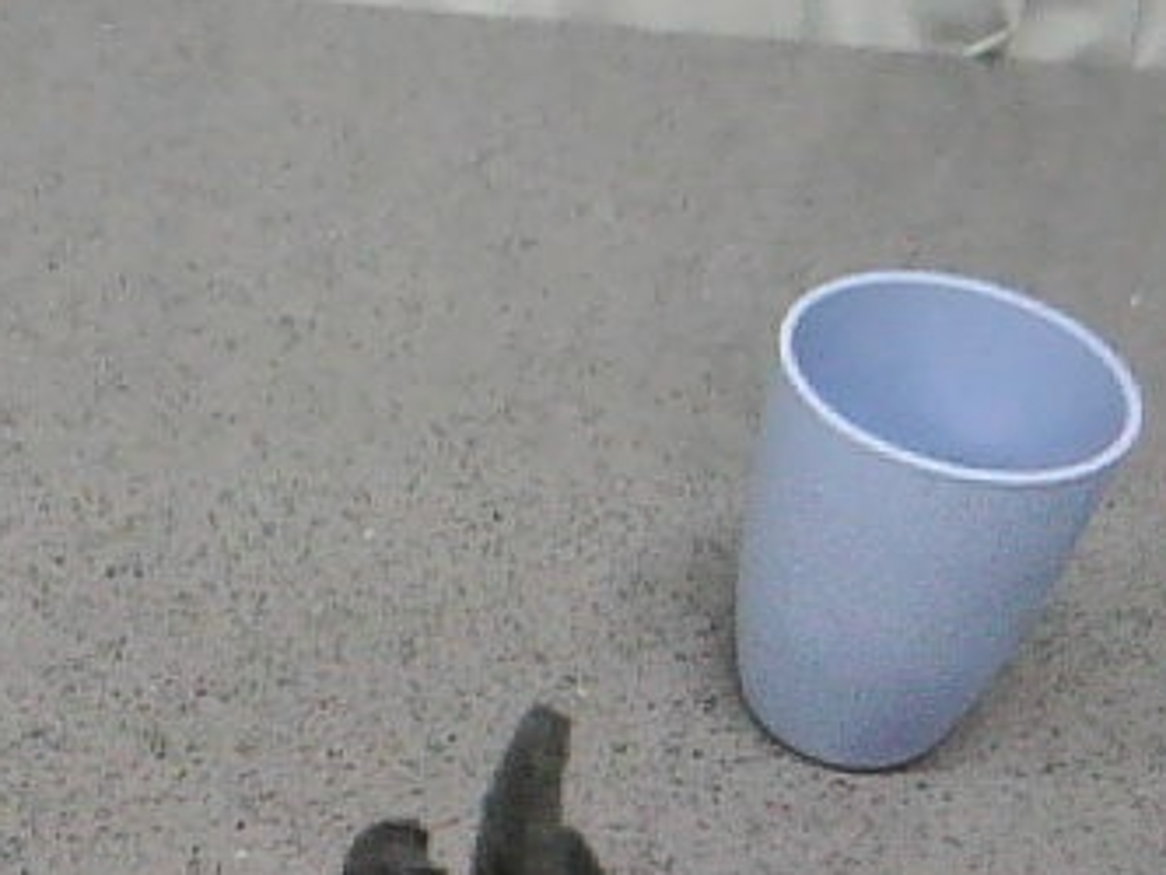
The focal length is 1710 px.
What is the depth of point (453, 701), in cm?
43.0
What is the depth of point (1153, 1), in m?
0.75
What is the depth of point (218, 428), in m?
0.50
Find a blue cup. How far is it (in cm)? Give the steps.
Position in the image: (950, 428)
Opposite edges: (878, 766), (981, 280)
Span in pixels = √((981 - 878)² + (766 - 280)²) = 497 px
True span ≈ 11.8 cm
Distance from the camera = focal length · true span / span in pixels = 1710 · 11.8 / 497 = 40.6 cm
